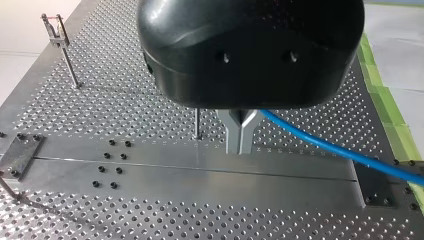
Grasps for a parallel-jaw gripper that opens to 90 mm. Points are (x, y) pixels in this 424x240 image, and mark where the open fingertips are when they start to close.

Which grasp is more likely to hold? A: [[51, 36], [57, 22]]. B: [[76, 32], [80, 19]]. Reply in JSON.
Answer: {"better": "A", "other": "misses"}

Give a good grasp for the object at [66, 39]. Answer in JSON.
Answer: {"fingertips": [[43, 32], [68, 26]]}

